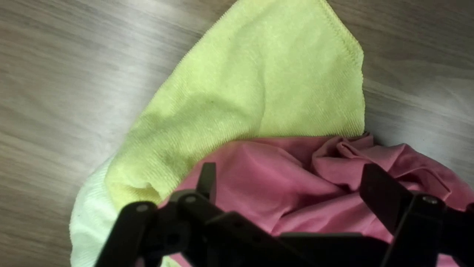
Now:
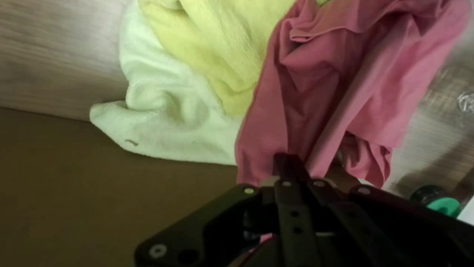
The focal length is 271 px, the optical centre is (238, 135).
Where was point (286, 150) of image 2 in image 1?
moved
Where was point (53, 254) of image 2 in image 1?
out of view
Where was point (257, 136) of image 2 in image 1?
out of view
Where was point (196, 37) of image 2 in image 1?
hidden
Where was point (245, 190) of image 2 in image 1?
on the gripper
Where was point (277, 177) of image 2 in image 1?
on the gripper
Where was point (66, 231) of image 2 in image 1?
out of view
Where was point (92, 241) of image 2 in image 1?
out of view
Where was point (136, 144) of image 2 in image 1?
out of view
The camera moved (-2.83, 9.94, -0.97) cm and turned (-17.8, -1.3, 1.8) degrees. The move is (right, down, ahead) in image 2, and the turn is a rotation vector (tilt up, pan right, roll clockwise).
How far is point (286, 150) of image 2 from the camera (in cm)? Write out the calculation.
Match in image 1: it moved, so can't triangulate
Estimated depth ~ 16.6 cm
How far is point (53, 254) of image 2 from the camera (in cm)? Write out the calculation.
Match in image 1: out of view, so can't triangulate
Estimated depth ~ 16.2 cm
